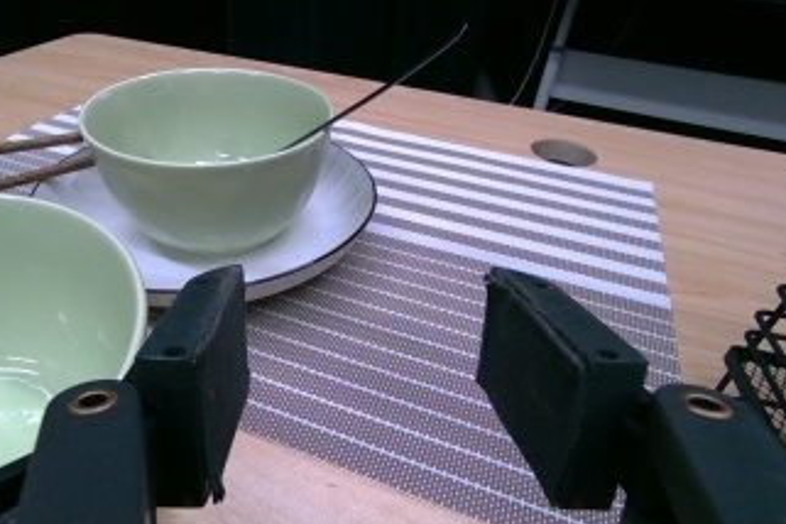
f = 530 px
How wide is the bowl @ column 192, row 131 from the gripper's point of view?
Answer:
9.8 cm
